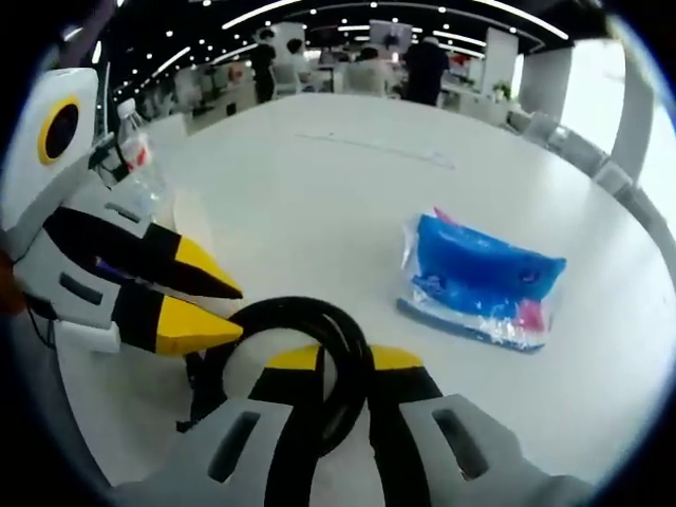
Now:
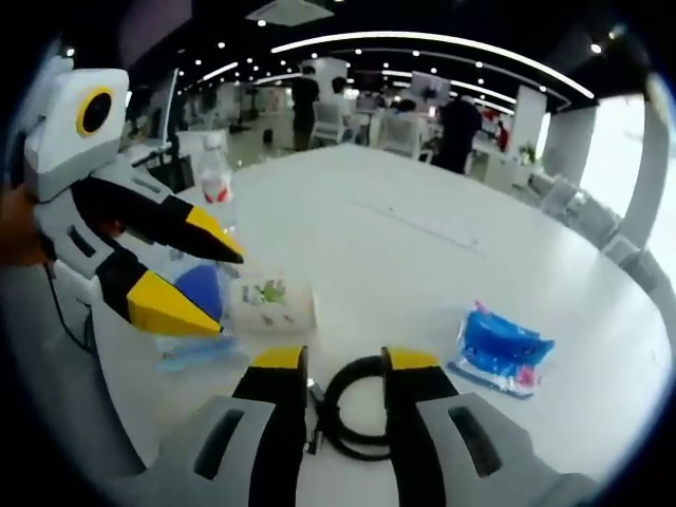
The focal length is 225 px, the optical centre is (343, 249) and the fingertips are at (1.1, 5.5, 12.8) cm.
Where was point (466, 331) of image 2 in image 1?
[418, 247]
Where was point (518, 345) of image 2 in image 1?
[511, 269]
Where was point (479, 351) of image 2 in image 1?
[448, 281]
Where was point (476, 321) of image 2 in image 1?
[434, 231]
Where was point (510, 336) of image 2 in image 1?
[496, 253]
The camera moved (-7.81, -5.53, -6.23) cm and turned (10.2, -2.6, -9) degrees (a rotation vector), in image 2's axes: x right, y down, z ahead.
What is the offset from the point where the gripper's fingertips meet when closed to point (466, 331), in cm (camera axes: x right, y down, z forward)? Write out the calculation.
In image 1: (418, 247)
Lens distortion: too large to triangulate
Depth ≈ 21.1 cm
Right of the camera ≈ 13.7 cm
Down from the camera ≈ 9.1 cm
Offset = (right, down, depth) − fingertips = (13.7, 9.1, 21.1) − (1.1, 5.5, 12.8) = (12.6, 3.6, 8.3) cm
Would the fingertips close on that exact spot? no
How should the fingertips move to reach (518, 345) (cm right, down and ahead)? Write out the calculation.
In image 1: (511, 269)
Lens distortion: too large to triangulate
Depth ≈ 18.4 cm
Right of the camera ≈ 20.4 cm
Down from the camera ≈ 11.3 cm
Offset = (right, down, depth) − fingertips = (20.4, 11.3, 18.4) − (1.1, 5.5, 12.8) = (19.3, 5.8, 5.6) cm
Would the fingertips close on that exact spot? no
